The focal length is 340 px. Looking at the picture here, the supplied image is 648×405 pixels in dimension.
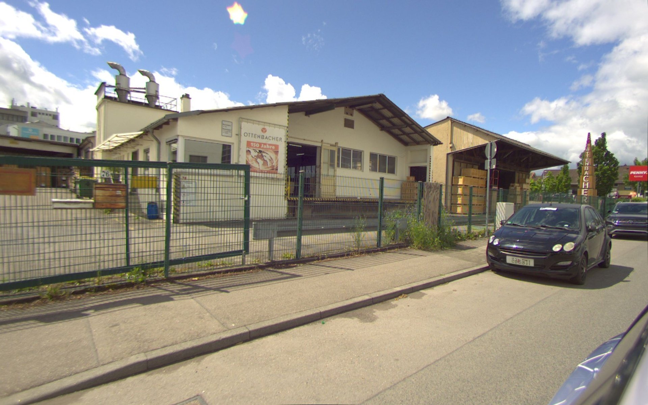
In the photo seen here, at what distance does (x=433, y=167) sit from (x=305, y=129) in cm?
1362

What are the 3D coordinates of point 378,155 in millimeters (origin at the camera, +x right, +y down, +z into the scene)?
(4606, -3241, 26291)

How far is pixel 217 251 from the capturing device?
23.6 ft

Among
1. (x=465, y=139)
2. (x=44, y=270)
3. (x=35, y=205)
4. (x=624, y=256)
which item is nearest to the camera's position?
(x=35, y=205)

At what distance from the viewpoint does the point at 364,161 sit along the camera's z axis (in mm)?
21534

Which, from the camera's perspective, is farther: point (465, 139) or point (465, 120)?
point (465, 120)

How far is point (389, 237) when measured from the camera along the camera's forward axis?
8.92m

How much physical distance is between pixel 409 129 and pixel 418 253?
15915 millimetres

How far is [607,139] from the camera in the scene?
3780 cm

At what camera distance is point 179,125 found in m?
12.1

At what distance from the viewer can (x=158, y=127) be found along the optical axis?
13337 millimetres

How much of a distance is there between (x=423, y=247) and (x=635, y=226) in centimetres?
1133

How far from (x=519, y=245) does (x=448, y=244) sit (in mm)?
3192

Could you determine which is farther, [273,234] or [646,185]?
[646,185]

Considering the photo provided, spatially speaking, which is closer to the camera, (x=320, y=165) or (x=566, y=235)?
(x=566, y=235)

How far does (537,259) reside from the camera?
621cm

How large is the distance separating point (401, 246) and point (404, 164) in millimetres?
16379

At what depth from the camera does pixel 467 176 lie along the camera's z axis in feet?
85.6

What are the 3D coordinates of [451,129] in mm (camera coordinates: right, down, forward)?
(10359, -5252, 26258)

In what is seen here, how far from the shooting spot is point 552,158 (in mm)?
36312

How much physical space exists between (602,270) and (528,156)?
34.7 metres

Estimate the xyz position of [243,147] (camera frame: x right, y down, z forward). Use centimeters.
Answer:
(-311, -199, 1372)

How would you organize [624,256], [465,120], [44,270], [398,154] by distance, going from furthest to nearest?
[465,120], [398,154], [624,256], [44,270]
